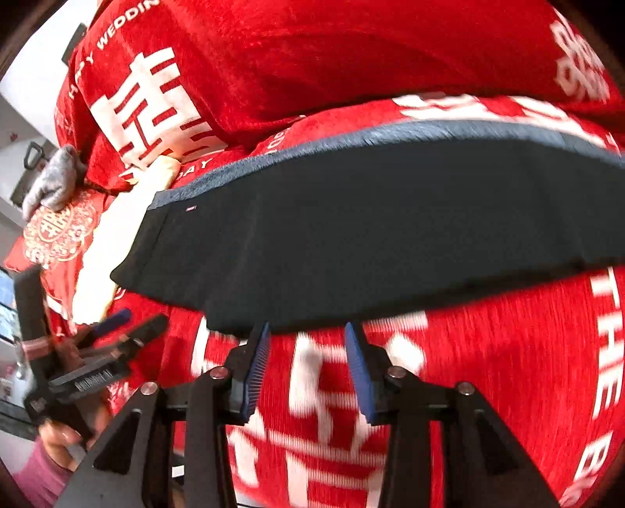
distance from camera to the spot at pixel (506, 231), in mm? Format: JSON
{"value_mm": 106}
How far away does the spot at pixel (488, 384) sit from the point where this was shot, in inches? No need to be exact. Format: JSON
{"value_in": 4}
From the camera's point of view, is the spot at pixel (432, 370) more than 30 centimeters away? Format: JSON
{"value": false}
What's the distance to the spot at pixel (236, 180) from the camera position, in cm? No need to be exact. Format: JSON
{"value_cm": 27}
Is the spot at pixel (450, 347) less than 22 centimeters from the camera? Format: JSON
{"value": true}
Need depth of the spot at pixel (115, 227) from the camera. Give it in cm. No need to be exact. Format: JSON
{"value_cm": 41}
